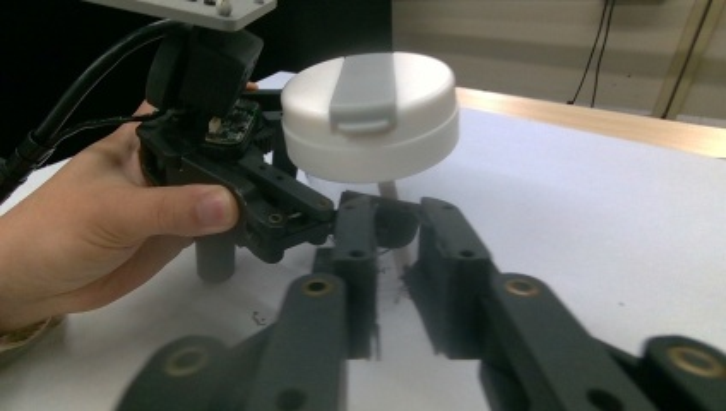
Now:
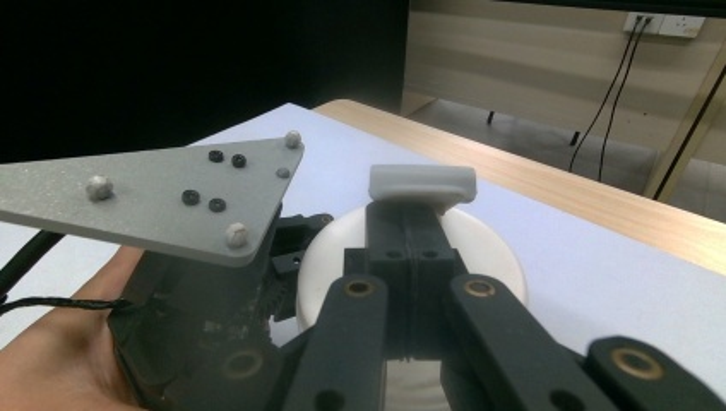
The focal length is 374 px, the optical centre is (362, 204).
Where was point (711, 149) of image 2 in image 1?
[696, 103]
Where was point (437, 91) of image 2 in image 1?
hidden
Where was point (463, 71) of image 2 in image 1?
[449, 53]
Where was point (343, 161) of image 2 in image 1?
hidden
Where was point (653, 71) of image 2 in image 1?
[631, 32]
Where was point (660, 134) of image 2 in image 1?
[645, 94]
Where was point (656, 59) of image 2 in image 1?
[633, 20]
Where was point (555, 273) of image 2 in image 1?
[520, 161]
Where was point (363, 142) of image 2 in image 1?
hidden
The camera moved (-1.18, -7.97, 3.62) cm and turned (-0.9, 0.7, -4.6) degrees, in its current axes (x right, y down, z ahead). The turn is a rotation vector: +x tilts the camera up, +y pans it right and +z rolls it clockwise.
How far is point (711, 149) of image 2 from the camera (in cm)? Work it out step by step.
Same point in image 1: (696, 103)
Lens distortion: small
With the camera's turn undone = (696, 103) rotated by (0.9, -0.7, 4.6) degrees = (696, 125)
Shift in y = 125 - 149 = -24 px
Pixels from centre = 125 - 204 = -79 px
Depth = (focal length * move down - pixels from centre * move ahead) / shift = (374 * (-7.97) - (-79) * 3.62) / (-24) = (-2980.78 - (-285.98)) / (-24) = -2694.8 / (-24) = 112.3 cm
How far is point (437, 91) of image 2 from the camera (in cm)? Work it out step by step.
Same point in image 1: hidden, so can't triangulate
Estimated depth: about 154.2 cm
